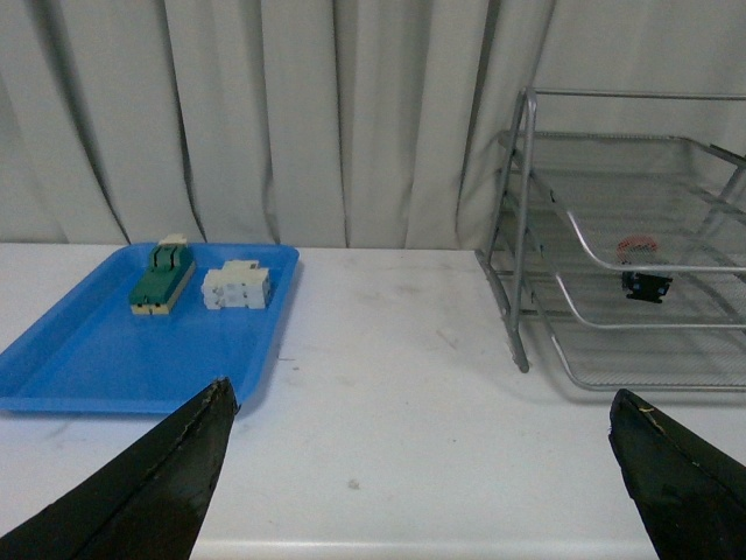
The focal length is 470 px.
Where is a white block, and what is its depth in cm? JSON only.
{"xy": [236, 287], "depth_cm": 57.1}
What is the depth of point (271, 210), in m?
0.701
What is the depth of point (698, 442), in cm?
8.0
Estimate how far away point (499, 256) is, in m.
0.706
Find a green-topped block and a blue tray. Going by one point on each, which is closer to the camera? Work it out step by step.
Green-topped block: pixel (161, 278), depth ~ 59.1 cm
Blue tray: pixel (83, 349), depth ~ 51.5 cm
Compare the depths: 51.5 < 59.1
Closer: blue tray
